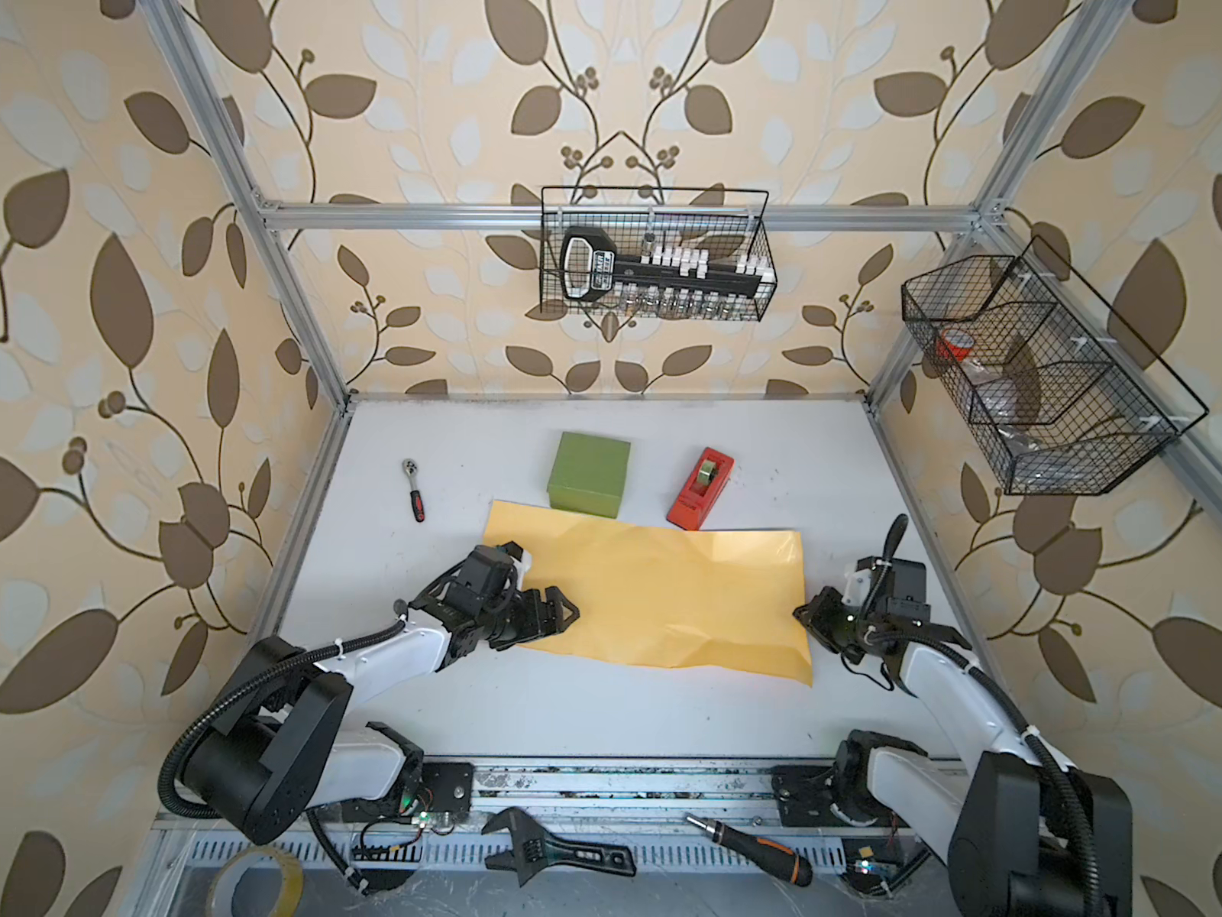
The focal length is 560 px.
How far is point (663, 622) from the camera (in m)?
0.898
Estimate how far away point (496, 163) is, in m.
0.883
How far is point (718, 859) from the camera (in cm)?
71.3
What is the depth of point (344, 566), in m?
0.993
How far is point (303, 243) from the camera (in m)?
0.992
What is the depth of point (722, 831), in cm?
71.1
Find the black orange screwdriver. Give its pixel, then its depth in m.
(762, 853), 0.694 m
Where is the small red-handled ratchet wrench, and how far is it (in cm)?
(410, 468), 109.2 cm
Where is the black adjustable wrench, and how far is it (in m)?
(529, 848), 0.707 m
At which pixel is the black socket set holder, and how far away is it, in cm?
(592, 266), 85.2 cm
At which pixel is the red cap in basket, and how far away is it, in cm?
(958, 348), 82.0 cm
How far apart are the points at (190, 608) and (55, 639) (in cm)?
22.1
